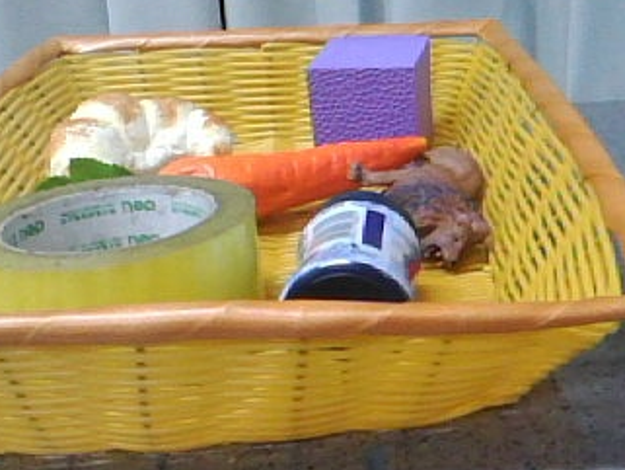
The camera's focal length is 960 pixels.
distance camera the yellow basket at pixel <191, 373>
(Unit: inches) About 10.6 in from the camera.
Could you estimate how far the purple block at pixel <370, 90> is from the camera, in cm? Its depth is about 51.5 cm.
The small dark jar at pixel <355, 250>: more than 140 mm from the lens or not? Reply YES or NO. YES
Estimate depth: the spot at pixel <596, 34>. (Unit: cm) Depth: 71.3 cm.
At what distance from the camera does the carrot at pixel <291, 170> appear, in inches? About 18.6 in.
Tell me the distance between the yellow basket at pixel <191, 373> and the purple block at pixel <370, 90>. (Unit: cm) Roughly 27.8 cm in a straight line.
